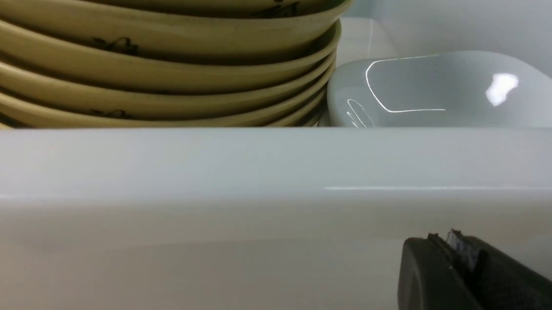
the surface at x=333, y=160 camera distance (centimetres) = 12
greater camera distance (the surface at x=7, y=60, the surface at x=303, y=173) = surface at x=7, y=60
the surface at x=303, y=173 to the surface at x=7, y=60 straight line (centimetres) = 13
